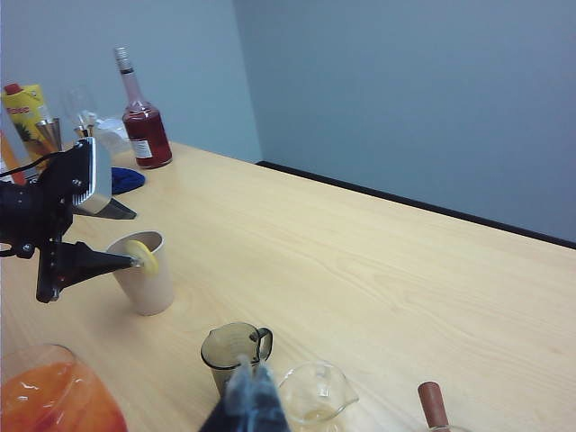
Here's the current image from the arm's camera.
The front-to-back separation from the point at [74, 361] back to the point at [310, 185] is 59.3 centimetres.
The Euclidean distance from the point at [352, 341] to the point at [103, 254] measures 28.5 centimetres.
Along the camera's viewing axis, the point at [103, 254] is 42.2 centimetres out.
Between the point at [352, 341] and the point at [367, 66], the one closer to the camera is the point at [352, 341].
The z-distance from the camera to the point at [516, 47] is 124.8 centimetres.
